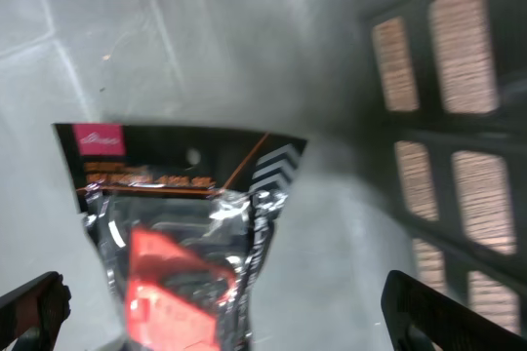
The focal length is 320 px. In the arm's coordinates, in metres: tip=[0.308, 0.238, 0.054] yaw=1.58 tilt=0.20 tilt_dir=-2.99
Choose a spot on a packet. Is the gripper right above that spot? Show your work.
Packet: pixel (182, 186)
Going straight down, the gripper lands at: (224, 245)
Error right in the picture ≈ -0.015 m
Error up in the picture ≈ 0.024 m
Picture right, in the arm's axes = (cos(yaw), sin(yaw)) = (cos(1.58), sin(1.58)) = (-0.009, 1.000)
Picture up, in the arm's axes = (-sin(yaw), cos(yaw)) = (-1.000, -0.009)
Move = error right × picture right + error up × picture up = -0.015 × (-0.009, 1.000) + 0.024 × (-1.000, -0.009) = (-0.024, -0.015) m
Target = tip + move = (0.308, 0.238) + (-0.024, -0.015) = (0.284, 0.223) m
Length of the move = √((-0.024)² + (-0.015)²) = 0.028 m
Lined up (within 0.02 m)? 0.028 ≥ 0.02, so no
